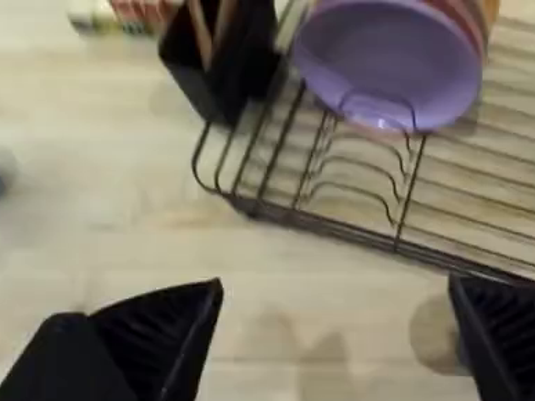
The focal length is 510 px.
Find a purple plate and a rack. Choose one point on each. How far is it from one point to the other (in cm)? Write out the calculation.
Purple plate: pixel (385, 56), depth ≈ 47.6 cm
Rack: pixel (517, 198), depth ≈ 52.3 cm
Gap in the image plane ≈ 19.3 cm
Depth gap = 52.3 − 47.6 = 4.7 cm
Distance = √(gap in the image plane² + depth gap²) = √(19.3² + 4.7²) = 19.9 cm
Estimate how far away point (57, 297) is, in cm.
49.8
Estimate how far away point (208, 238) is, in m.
0.515
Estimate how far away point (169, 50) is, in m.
0.452
